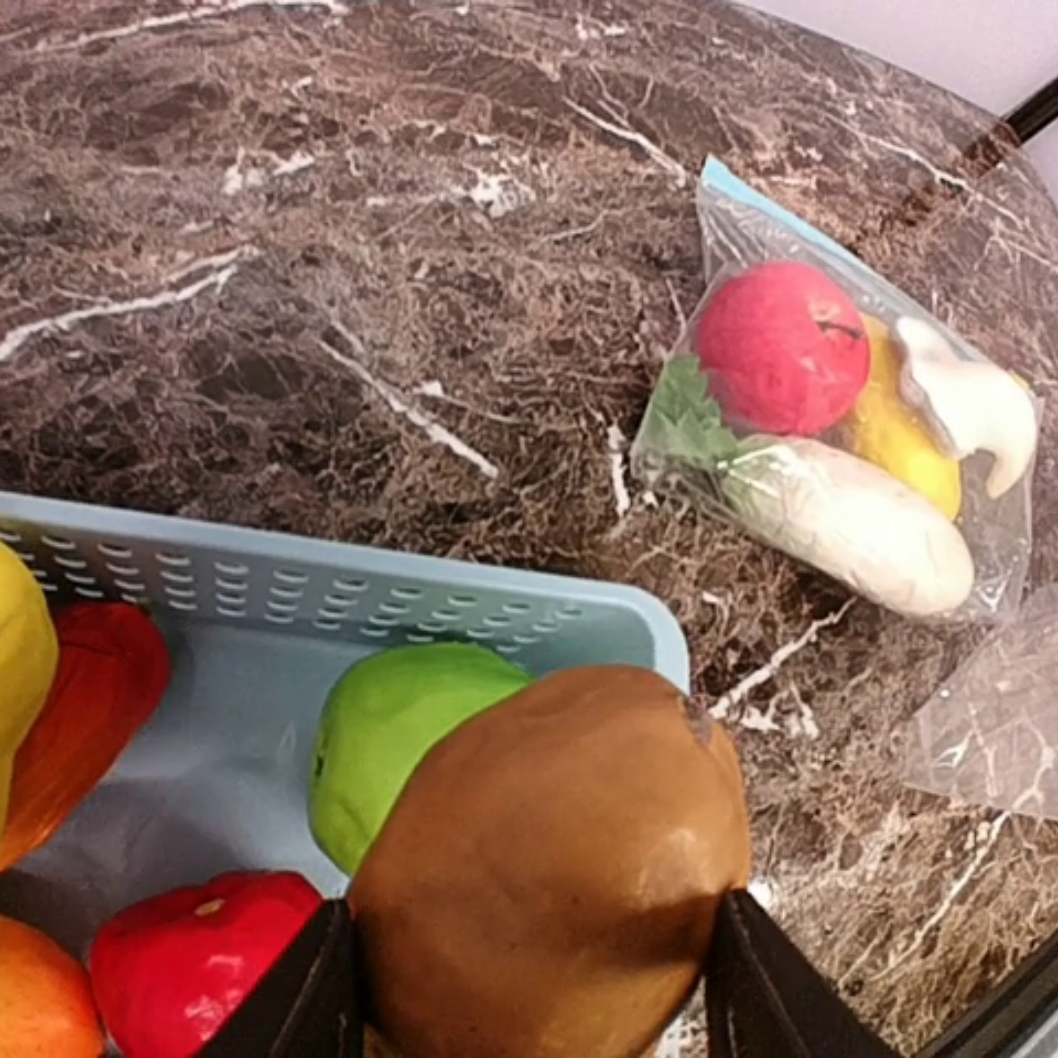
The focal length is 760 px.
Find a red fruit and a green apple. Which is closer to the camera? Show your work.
Red fruit: pixel (781, 336), depth ≈ 27.8 cm
Green apple: pixel (408, 695), depth ≈ 18.5 cm
Comparison: 18.5 < 27.8
Closer to the camera: green apple
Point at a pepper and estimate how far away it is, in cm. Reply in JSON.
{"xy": [177, 959], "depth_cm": 14.4}
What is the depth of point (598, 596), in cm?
19.2
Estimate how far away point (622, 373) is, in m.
0.323
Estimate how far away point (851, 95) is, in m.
0.502
